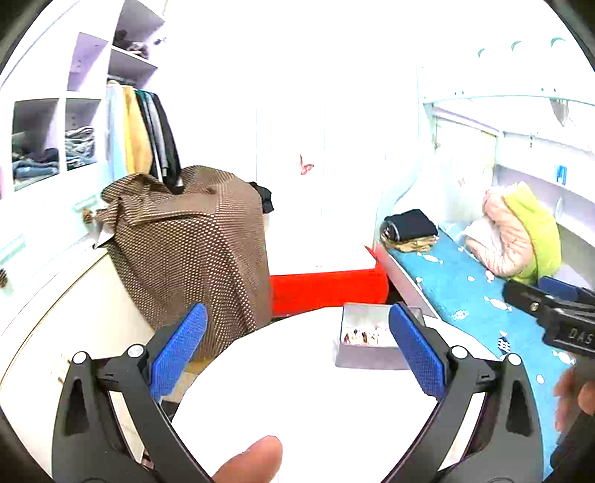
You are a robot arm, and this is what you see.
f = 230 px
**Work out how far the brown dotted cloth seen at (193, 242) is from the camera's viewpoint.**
61.6 centimetres

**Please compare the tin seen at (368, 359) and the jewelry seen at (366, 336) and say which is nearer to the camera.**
the tin

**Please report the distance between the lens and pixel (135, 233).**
60.9 centimetres

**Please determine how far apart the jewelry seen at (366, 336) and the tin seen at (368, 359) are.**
7.5 centimetres

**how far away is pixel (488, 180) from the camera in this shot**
137.2 centimetres

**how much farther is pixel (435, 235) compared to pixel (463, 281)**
31.0 centimetres

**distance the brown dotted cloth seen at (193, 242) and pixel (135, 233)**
22.8 centimetres

